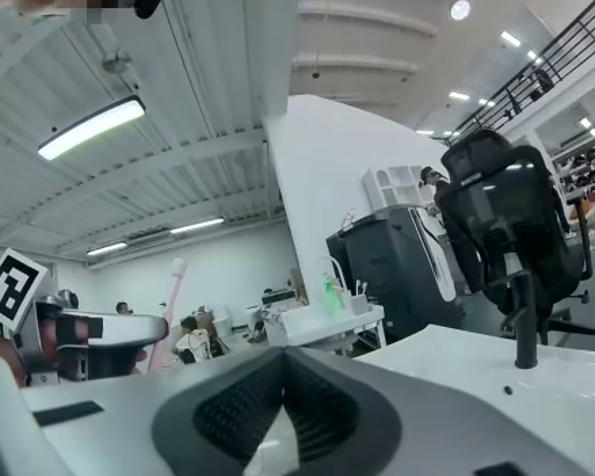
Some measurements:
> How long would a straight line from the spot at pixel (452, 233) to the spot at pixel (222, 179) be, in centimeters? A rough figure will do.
approx 343 centimeters
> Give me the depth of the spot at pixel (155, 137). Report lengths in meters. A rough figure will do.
The spot at pixel (155, 137) sits about 1.96 meters away.
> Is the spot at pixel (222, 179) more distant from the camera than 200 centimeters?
yes
